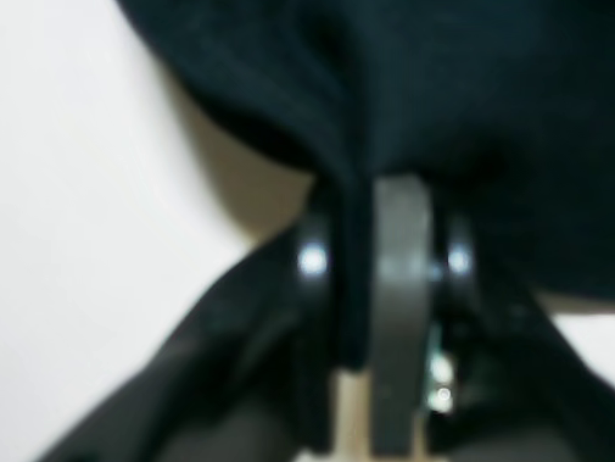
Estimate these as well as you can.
[INFO] distance camera to the surface at column 189, row 371 (centimetres): 7.6
[INFO] Distance (the surface at column 77, row 245, the surface at column 425, row 273) (centimetres): 9.6
[INFO] the surface at column 139, row 168 camera distance (centimetres): 15.3
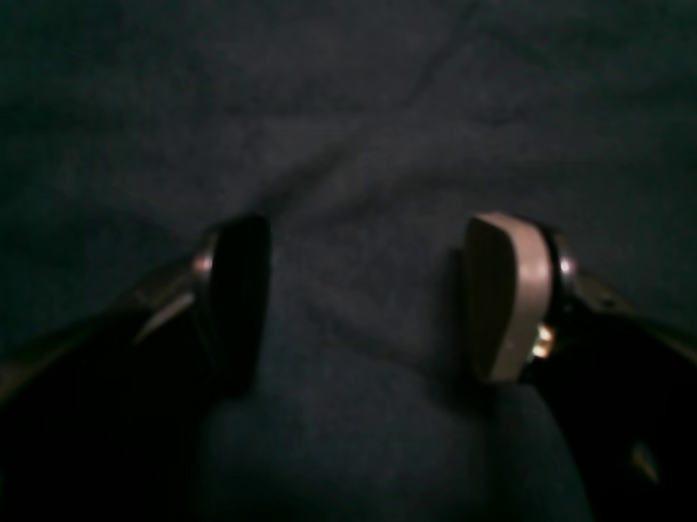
[INFO] distance camera to the cloth at pixel column 364, row 109 (centimetres): 12.3
[INFO] Distance (the surface at column 687, row 222, the cloth at pixel column 364, row 109) (centimetres): 12.0
[INFO] the surface at column 521, row 87 camera distance (centimetres): 14.3
